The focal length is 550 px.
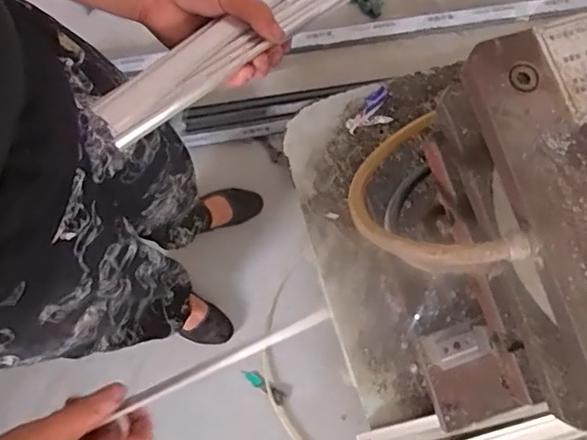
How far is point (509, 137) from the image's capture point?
0.285 meters

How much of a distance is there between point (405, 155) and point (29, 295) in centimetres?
36.2

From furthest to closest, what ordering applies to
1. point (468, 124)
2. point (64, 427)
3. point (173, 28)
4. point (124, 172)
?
point (124, 172), point (173, 28), point (64, 427), point (468, 124)

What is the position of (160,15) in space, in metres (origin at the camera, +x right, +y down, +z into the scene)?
(-0.110, -0.170, 0.451)

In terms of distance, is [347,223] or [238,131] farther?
[238,131]

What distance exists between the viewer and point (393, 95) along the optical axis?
574 mm

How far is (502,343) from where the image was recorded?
37.0 centimetres

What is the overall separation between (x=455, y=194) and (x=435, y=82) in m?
0.241

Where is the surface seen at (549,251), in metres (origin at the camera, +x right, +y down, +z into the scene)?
(0.131, 0.016, 0.272)

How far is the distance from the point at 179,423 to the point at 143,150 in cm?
87.5

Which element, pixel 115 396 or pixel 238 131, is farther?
pixel 238 131

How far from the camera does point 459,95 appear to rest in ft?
1.147

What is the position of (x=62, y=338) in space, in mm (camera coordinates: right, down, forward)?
(-248, 126, 621)

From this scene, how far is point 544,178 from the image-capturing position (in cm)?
28.1

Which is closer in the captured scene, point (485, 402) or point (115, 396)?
point (115, 396)

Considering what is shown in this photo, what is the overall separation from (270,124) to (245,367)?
2.036 feet

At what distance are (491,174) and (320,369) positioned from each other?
1124 millimetres

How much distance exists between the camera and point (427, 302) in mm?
487

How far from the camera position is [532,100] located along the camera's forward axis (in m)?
0.289

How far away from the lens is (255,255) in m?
1.484

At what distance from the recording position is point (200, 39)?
18.18 inches

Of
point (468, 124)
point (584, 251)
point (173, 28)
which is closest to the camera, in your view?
point (584, 251)

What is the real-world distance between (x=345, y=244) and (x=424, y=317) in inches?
4.34
